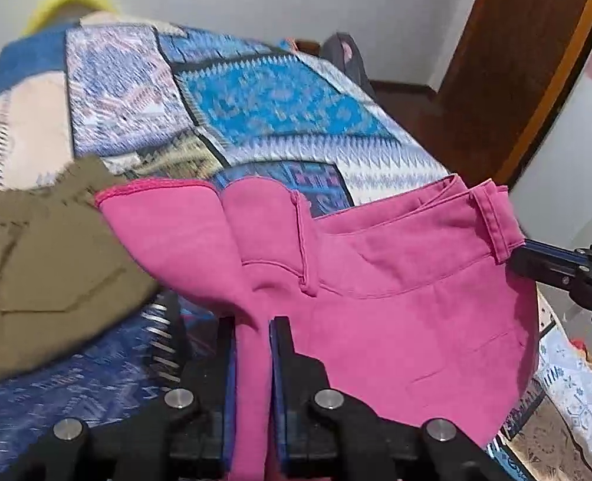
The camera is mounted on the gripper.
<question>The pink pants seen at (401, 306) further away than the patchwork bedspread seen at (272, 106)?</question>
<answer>No</answer>
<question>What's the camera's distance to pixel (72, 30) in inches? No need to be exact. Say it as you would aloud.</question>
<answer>Nineteen inches</answer>
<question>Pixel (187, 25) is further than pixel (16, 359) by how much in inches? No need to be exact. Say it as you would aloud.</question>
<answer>Forty-one inches</answer>
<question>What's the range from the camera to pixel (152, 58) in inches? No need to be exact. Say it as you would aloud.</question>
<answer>Twenty inches</answer>
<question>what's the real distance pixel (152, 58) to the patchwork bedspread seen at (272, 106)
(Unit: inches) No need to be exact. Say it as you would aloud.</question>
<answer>Nine inches</answer>
